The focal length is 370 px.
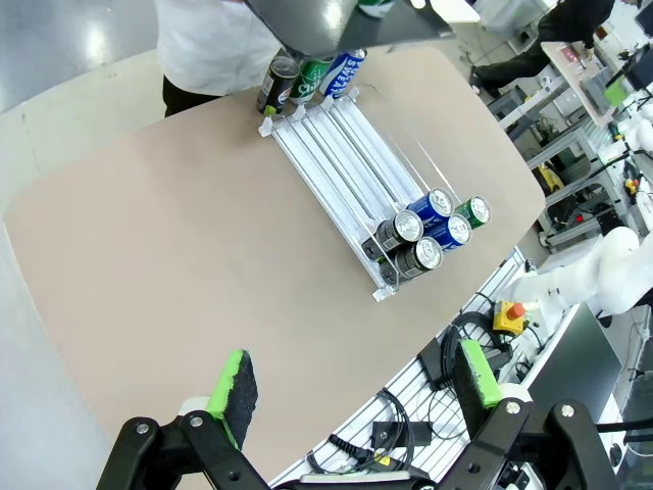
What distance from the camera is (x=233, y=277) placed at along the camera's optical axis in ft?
1.821

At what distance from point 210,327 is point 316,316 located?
0.170m

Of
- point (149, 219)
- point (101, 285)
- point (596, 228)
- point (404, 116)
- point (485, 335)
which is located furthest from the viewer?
point (596, 228)

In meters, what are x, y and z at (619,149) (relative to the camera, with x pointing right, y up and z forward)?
(1.878, 0.637, 1.760)

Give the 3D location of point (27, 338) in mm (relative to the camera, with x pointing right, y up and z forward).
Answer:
(-1082, -323, 999)

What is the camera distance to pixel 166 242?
0.529m

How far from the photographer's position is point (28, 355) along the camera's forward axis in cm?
98.2

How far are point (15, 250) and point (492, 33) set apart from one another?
13.764ft

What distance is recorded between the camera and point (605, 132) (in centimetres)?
182.7

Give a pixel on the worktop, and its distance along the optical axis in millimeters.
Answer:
(154, 255), 516 millimeters

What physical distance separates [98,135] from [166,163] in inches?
46.44

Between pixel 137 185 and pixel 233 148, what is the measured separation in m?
0.179

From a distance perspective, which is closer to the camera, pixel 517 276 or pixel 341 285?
pixel 341 285

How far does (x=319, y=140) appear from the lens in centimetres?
68.9

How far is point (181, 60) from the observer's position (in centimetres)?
60.8

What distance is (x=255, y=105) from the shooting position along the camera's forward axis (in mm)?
663

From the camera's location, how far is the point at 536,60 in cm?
202.2

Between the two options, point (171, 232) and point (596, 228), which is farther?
point (596, 228)
